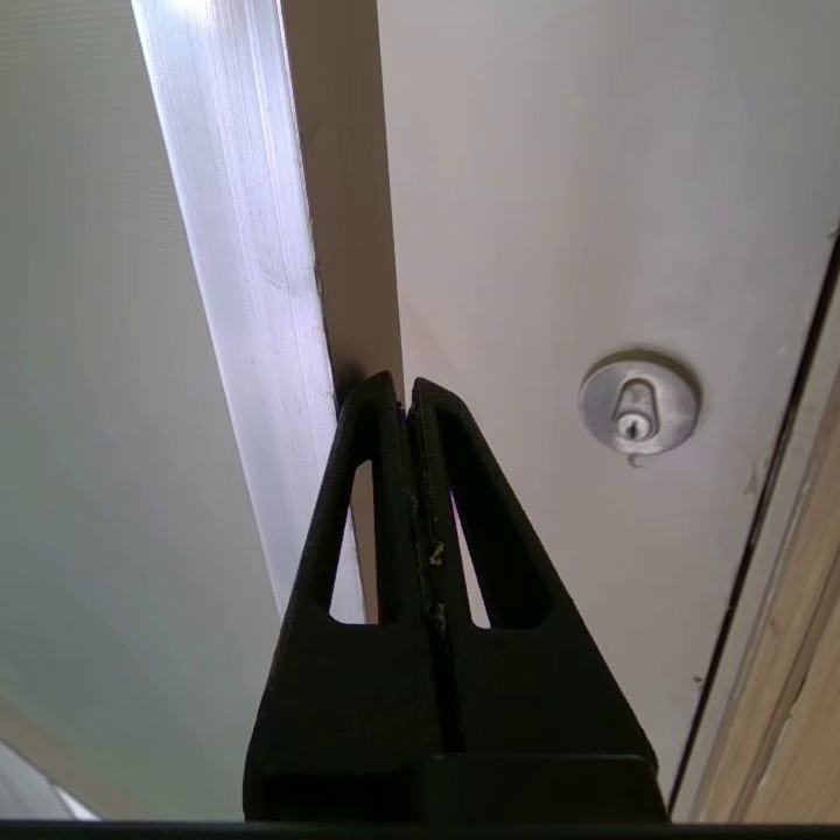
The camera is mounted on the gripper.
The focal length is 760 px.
[request] Not the length, the width: how wide is the silver lock at pixel (639, 392) in cm?
[reply] The physical width of the silver lock at pixel (639, 392) comes out to 4.8 centimeters.
[request] For this image, determine the depth of the silver lock at pixel (639, 392). (in cm)
[reply] From where the picture was taken, the silver lock at pixel (639, 392) is about 31.5 centimeters away.
